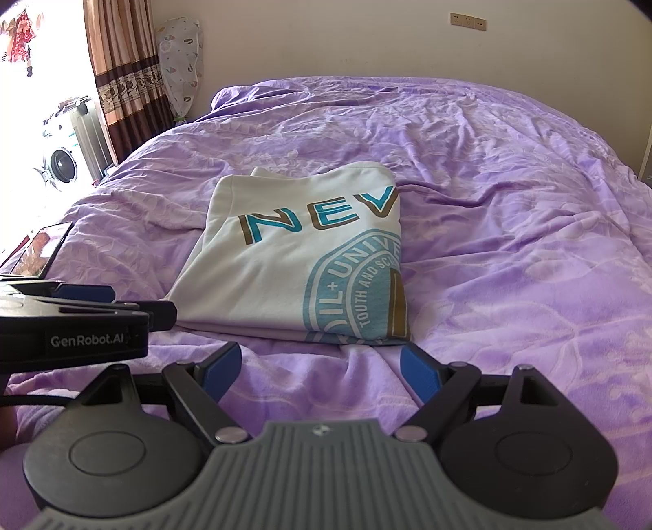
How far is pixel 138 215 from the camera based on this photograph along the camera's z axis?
392 mm

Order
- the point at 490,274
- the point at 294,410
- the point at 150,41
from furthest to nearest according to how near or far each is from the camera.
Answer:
the point at 150,41, the point at 490,274, the point at 294,410

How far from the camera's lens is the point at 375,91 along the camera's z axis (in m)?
0.958

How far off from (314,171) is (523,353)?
448 mm

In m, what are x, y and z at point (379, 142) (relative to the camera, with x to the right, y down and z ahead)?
(0.123, -0.277, 0.595)

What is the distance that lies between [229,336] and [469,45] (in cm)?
215.3

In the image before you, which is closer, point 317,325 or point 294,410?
point 294,410

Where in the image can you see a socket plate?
[468, 20]

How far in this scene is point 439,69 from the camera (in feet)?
5.065

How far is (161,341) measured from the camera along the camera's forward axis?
0.817 feet

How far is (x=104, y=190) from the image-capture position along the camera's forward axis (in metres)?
0.422

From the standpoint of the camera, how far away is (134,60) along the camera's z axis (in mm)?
1229

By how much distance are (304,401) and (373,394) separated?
46 mm

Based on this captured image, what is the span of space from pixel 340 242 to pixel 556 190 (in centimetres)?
36.0

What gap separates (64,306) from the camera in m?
0.092

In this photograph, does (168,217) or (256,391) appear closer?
(256,391)

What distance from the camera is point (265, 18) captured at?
1456 mm

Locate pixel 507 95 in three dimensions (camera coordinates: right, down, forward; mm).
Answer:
(738, -710, 894)
